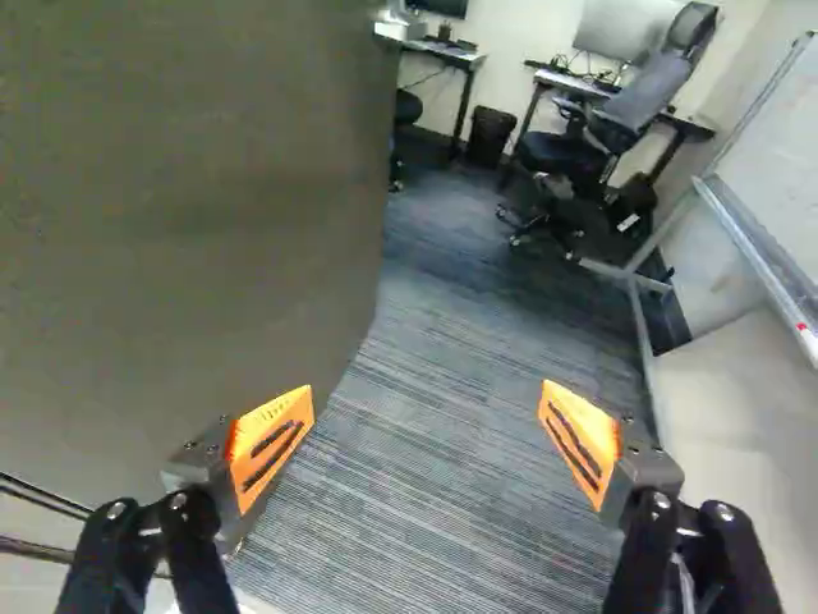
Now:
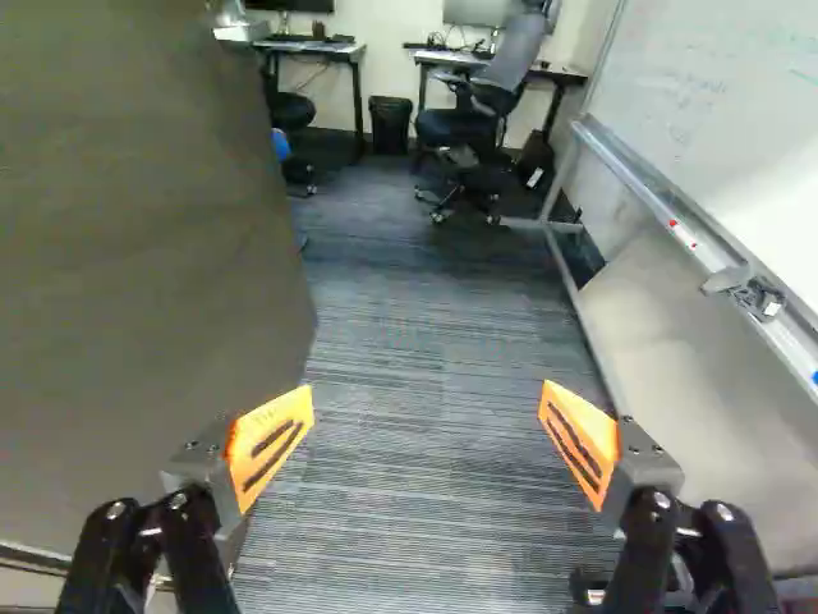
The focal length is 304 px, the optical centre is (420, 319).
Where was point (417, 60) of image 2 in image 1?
[536, 79]
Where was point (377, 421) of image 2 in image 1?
[410, 437]
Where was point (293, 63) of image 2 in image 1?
[412, 61]
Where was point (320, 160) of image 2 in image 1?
[410, 158]
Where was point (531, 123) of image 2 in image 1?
[638, 164]
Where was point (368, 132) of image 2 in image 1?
[465, 140]
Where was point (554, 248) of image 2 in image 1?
[635, 305]
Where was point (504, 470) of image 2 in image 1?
[528, 532]
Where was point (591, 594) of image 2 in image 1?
out of view
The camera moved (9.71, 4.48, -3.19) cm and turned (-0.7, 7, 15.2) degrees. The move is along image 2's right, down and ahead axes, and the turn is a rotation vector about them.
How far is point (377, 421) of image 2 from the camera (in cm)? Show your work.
Same point in image 1: (410, 437)
Lens distortion: small
Without the rotation = (410, 437) rotated by (0.7, -7, -15.2) degrees = (404, 437)
Disparity in x = 404 − 377 = 27 px
Pixels from centre = 404 − 420 = -16 px
Depth = (focal length × move right − pixels from centre × move ahead) / disparity = (304 × 9.71 − (-16) × (-3.19)) / 27 = (2951.84 − 51.04) / 27 = 2900.8 / 27 = 107.4 cm
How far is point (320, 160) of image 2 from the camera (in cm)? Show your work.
Same point in image 1: (410, 158)
Lens distortion: small
Without the rotation = (410, 158) rotated by (0.7, -7, -15.2) degrees = (329, 163)
Disparity in x = 329 − 320 = 9 px, too small to triangulate
Depth ≈ 254.4 cm
